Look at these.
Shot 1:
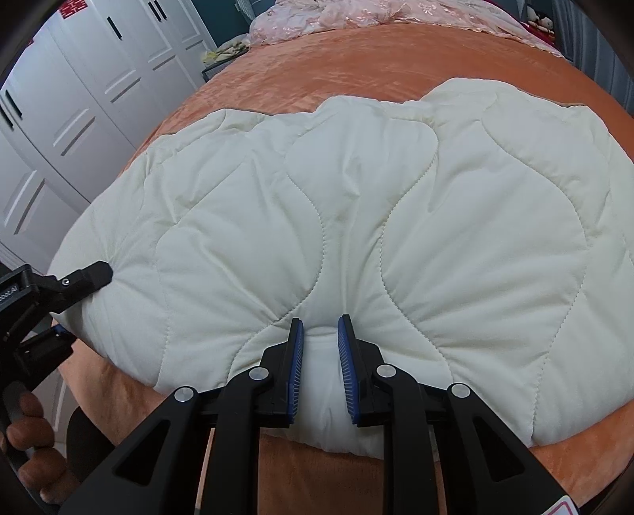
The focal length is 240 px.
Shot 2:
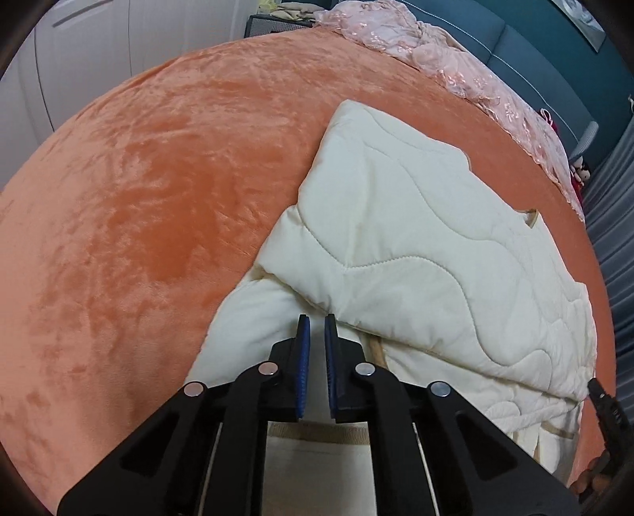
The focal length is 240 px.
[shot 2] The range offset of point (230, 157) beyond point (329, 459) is 9.1 centimeters.
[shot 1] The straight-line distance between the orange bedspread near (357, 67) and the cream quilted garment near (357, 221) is 41.7 centimeters.
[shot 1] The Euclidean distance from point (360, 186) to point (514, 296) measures 9.7 centimeters.
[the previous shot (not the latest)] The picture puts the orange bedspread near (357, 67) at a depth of 34.5 centimeters.
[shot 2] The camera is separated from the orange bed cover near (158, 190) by 15.1 centimeters.
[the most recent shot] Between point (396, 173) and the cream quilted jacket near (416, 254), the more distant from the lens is point (396, 173).
